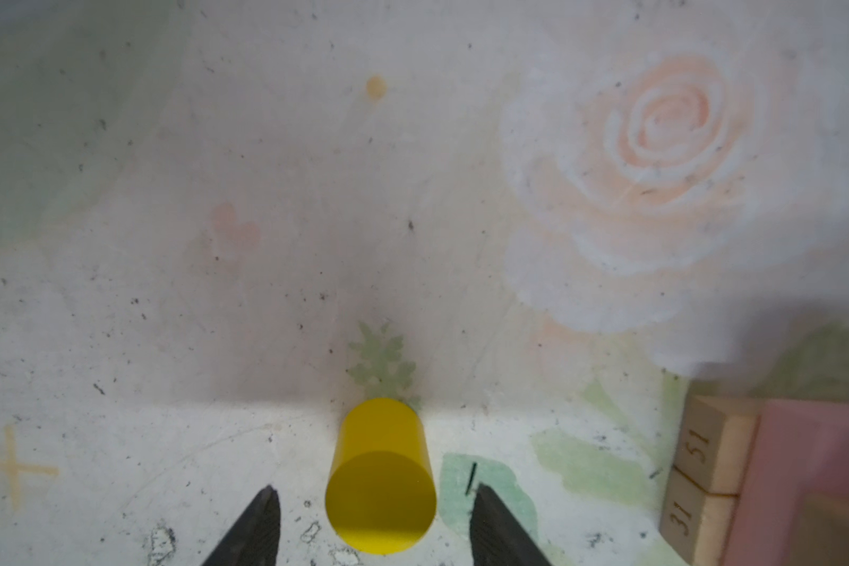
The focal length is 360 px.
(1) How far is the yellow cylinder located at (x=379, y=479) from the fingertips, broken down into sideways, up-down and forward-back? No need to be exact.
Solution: right by 2mm, then up by 8mm, then forward by 4mm
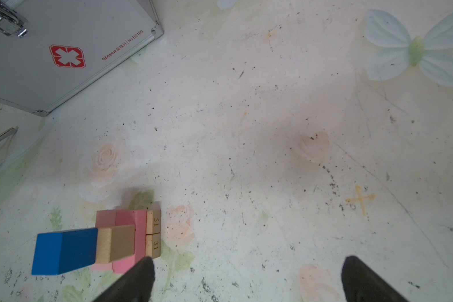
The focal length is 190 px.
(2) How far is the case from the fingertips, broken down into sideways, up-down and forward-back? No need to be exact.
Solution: left by 186mm, then up by 123mm, then forward by 231mm
